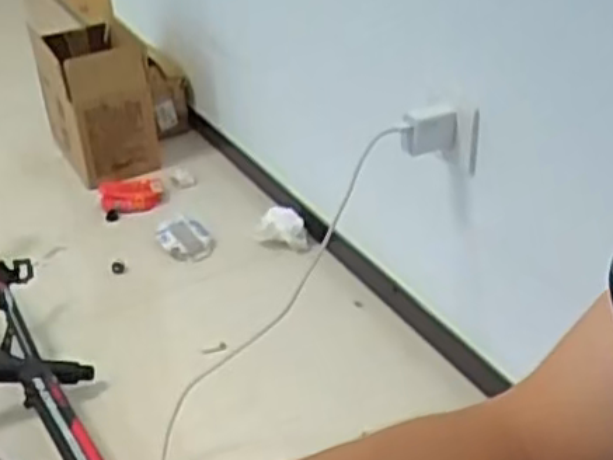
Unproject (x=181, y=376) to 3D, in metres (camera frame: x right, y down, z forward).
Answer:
(-0.174, 0.205, 1.207)

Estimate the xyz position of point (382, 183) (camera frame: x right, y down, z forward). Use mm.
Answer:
(89, -55, 1020)

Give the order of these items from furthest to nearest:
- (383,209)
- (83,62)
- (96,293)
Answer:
(83,62) → (96,293) → (383,209)

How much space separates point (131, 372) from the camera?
1.180 meters

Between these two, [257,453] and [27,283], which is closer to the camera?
[257,453]

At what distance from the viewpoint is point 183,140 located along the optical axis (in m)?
1.740

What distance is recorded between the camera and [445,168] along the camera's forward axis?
104.6cm

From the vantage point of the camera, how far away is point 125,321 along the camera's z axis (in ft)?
4.102

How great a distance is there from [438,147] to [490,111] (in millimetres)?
74

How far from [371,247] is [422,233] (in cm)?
6.9

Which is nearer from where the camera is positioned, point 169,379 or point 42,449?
point 42,449

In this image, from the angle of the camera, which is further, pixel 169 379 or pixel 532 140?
pixel 169 379

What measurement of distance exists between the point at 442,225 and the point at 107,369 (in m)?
0.489

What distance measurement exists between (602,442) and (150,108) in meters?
1.441

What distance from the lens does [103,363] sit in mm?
1173

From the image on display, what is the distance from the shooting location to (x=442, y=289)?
1104mm

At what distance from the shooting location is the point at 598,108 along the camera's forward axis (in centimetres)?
104.8

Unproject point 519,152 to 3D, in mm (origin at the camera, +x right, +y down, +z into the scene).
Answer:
(255, -93, 1046)

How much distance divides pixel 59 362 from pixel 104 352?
0.066m

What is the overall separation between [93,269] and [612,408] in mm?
1156

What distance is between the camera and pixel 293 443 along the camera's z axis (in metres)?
1.184

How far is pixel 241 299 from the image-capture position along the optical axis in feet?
4.277

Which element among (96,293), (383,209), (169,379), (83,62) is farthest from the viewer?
(83,62)
